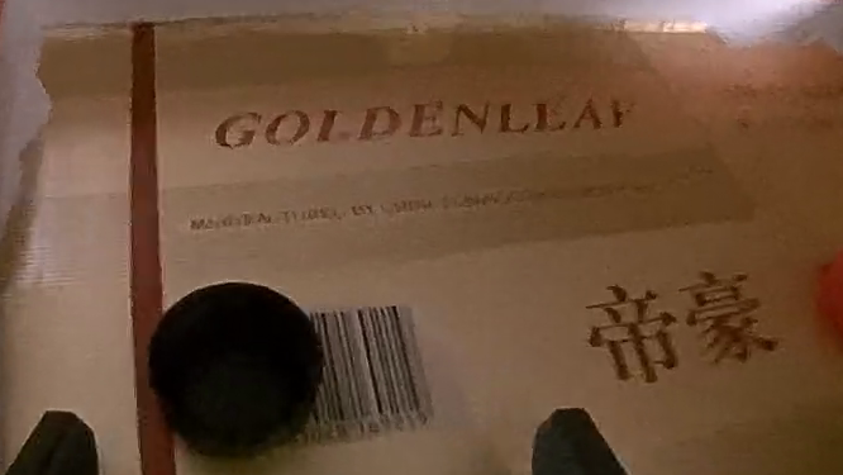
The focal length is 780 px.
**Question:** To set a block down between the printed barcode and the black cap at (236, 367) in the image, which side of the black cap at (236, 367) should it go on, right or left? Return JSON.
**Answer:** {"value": "right"}

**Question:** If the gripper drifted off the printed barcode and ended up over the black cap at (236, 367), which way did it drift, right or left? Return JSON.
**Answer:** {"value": "left"}

